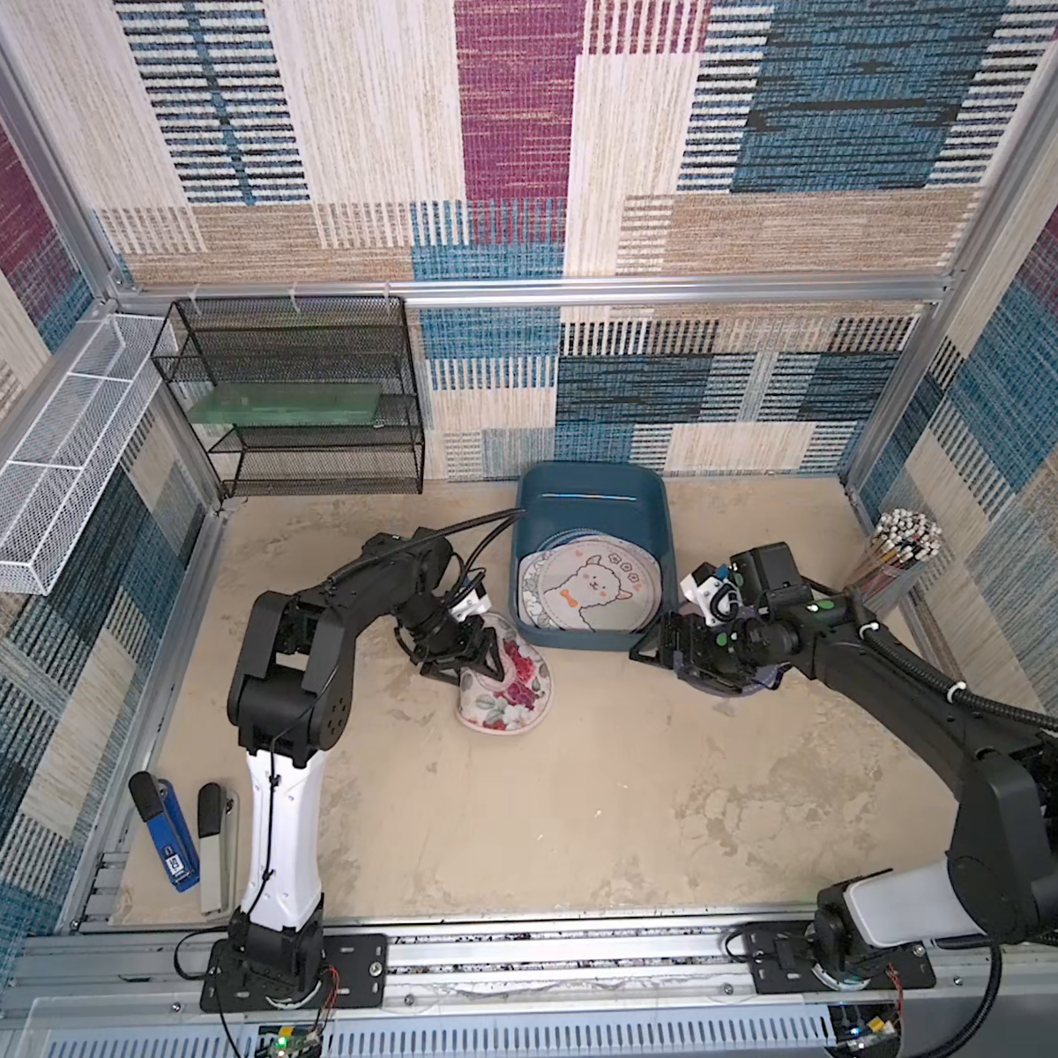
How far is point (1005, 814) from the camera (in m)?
0.43
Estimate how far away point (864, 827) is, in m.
0.85
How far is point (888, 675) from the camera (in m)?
0.55
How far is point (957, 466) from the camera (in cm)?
99.4
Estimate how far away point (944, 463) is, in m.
1.02
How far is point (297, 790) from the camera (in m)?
0.59
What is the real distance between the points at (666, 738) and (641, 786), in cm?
7.8
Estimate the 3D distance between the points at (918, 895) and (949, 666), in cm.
58.2
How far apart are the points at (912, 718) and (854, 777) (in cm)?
42.3
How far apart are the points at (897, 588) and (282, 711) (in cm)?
85.5
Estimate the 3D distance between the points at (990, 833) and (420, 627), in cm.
60.6
